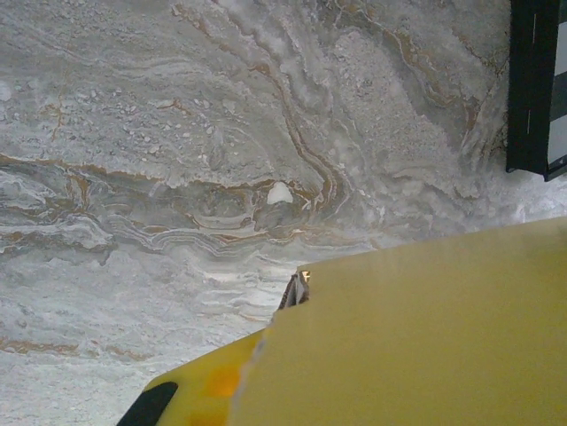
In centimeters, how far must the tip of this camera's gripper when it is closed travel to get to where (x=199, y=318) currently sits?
20.7

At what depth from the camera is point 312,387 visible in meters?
0.061

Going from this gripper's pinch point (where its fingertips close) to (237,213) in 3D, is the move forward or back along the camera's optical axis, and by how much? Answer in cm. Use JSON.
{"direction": "forward", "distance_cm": 17.1}

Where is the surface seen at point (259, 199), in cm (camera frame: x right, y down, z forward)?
(-2.2, -1.1, 26.7)

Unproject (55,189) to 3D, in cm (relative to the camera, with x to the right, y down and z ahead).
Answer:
(-14.2, -1.5, 21.0)

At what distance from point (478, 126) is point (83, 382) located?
404 millimetres

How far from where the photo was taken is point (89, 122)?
0.206 metres

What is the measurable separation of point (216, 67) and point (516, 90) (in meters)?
0.281

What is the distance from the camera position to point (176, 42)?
21.0 cm

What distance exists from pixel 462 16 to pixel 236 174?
0.228 m

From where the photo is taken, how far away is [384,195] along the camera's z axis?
0.314m

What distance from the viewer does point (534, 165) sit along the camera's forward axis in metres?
0.335

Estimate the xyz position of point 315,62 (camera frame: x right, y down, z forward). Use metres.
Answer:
(0.020, -0.108, 0.248)

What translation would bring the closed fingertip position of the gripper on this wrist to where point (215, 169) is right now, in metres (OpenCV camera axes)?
(-0.052, -0.066, 0.153)

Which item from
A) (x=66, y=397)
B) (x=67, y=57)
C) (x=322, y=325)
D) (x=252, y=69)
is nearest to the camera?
(x=322, y=325)

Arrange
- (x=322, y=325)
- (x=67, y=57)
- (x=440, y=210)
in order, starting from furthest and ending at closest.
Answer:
(x=440, y=210) → (x=67, y=57) → (x=322, y=325)

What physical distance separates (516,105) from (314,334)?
35.4cm

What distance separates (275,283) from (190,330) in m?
0.079

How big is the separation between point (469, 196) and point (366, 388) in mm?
351

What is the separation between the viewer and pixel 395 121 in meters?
0.292

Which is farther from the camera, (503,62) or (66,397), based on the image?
(503,62)

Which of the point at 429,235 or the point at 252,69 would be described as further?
the point at 429,235

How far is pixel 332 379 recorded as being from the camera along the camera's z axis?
61 mm

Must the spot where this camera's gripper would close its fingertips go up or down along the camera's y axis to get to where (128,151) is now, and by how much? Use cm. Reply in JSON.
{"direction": "up", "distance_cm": 7.4}

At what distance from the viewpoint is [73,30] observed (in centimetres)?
18.9

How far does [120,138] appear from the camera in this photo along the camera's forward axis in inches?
8.47

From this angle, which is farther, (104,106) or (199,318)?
(199,318)
